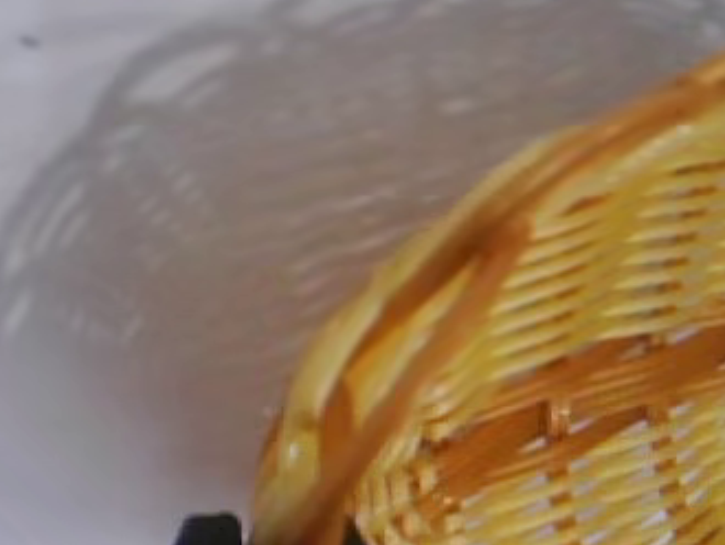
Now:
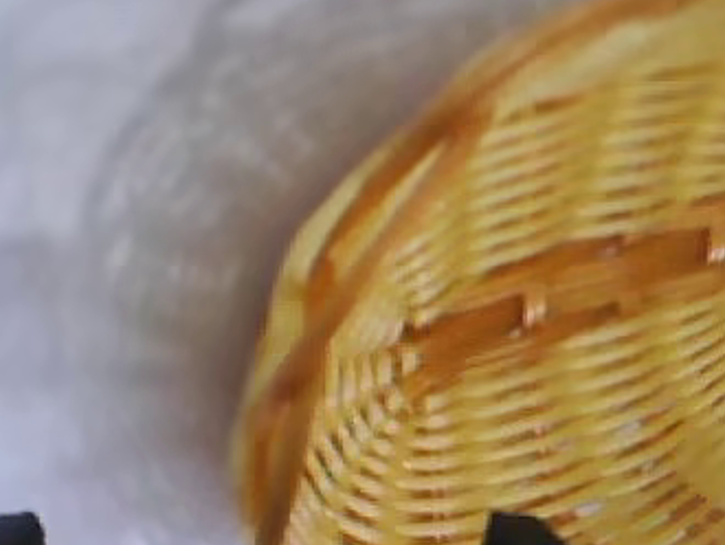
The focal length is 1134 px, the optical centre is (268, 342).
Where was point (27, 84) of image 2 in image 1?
[88, 480]
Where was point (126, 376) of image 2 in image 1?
out of view
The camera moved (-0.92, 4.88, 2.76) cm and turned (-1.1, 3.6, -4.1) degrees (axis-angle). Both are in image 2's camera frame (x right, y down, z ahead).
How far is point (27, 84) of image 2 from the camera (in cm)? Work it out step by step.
In image 1: (88, 480)
Lens distortion: small
Without the rotation = (88, 480) rotated by (1.1, -3.6, 4.1) degrees = (6, 444)
Shift in y = 444 - 84 = 360 px
Pixels from centre = 444 - 342 = 102 px
Depth = (focal length × move down - pixels from centre × move ahead) / shift = (1134 × 4.88 - 102 × 2.76) / 360 = (5533.92 - 281.52) / 360 = 5252.4 / 360 = 14.6 cm
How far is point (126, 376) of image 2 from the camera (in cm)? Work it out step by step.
In image 1: out of view, so can't triangulate
Depth ≈ 17.0 cm
